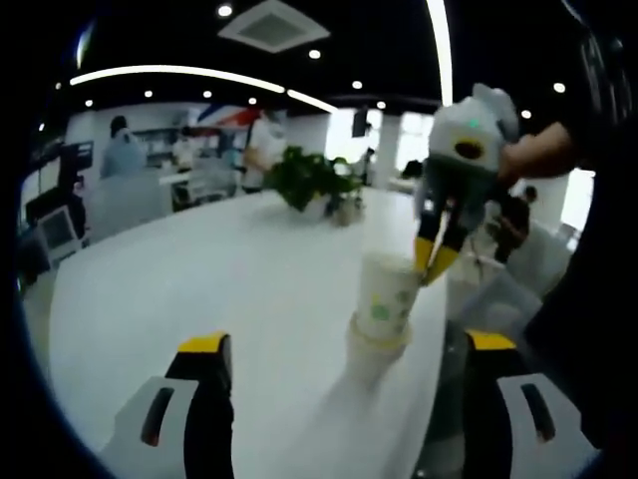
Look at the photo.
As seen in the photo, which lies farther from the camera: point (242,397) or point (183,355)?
point (242,397)
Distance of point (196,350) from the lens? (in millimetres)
74
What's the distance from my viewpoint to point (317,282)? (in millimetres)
483
